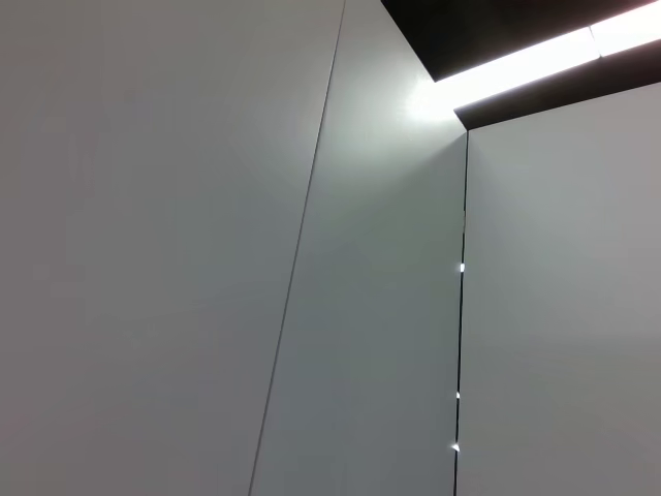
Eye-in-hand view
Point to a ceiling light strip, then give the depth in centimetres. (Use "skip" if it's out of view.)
x=537, y=57, 266.1 centimetres

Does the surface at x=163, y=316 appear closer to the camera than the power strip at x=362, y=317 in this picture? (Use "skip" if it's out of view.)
skip

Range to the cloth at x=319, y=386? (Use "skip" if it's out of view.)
skip

